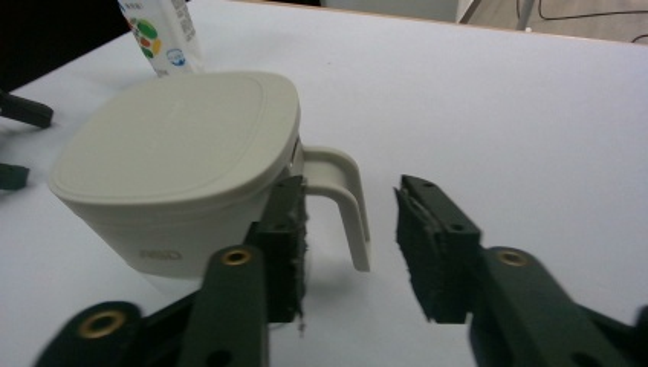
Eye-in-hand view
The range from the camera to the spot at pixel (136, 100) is 139 mm.
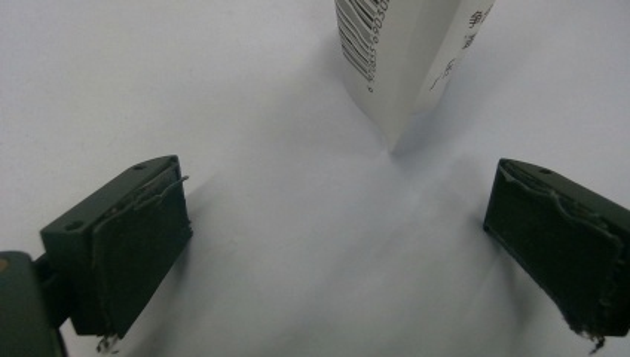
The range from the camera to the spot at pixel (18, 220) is 97 mm.
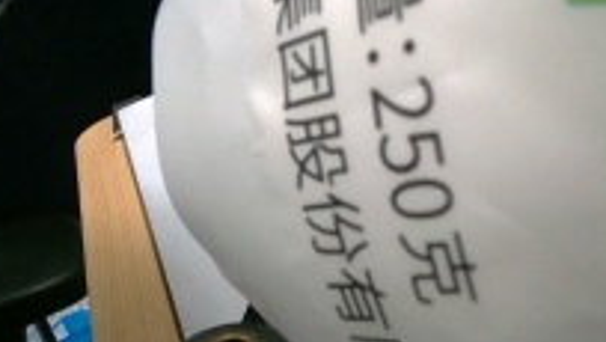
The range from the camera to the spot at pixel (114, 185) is 378 mm.
